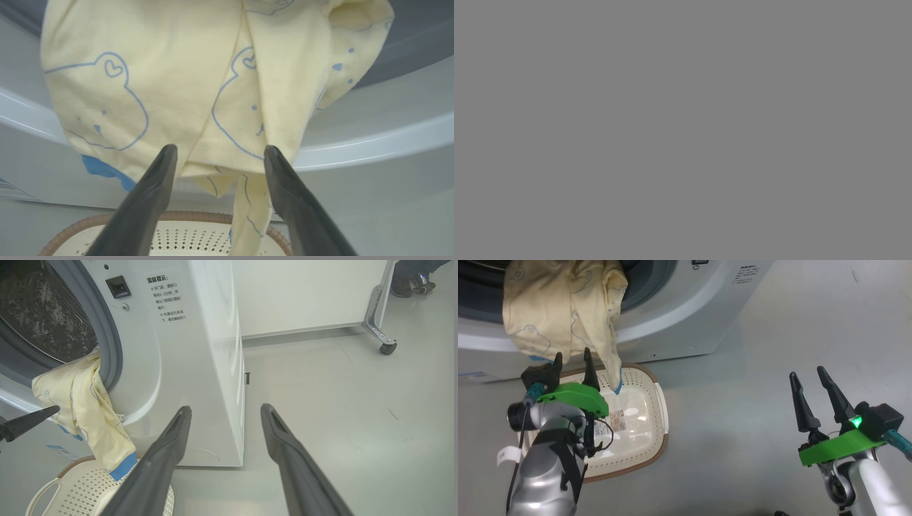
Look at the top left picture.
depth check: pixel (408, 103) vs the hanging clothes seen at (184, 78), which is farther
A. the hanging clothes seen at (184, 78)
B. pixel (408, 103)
B.
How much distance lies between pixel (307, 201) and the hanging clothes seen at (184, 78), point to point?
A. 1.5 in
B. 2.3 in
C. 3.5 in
C.
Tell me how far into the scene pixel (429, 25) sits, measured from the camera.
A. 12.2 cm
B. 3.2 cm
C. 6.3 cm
A.
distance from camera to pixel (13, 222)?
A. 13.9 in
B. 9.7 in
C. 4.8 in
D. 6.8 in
A.
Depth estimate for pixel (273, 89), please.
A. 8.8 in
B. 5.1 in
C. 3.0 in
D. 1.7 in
B.
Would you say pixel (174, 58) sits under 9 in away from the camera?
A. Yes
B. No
A.
